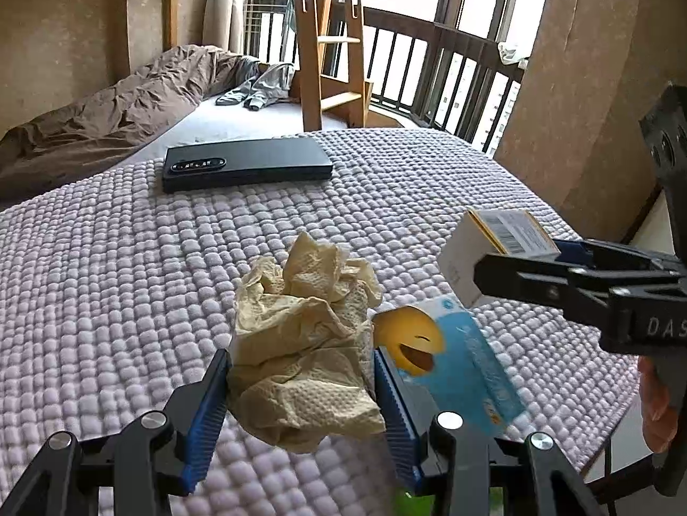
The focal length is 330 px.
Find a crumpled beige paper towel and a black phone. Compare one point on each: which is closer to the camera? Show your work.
Crumpled beige paper towel: at (304, 344), depth ≈ 9.4 cm
Black phone: at (246, 165), depth ≈ 27.5 cm
Comparison: 9.4 < 27.5
Answer: crumpled beige paper towel
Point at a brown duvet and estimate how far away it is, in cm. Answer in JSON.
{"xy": [105, 113], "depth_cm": 123.4}
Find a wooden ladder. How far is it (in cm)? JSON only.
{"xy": [356, 57], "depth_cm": 121.3}
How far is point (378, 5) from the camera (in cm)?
150.2
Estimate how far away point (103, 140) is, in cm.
107.3
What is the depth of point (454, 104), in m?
1.51
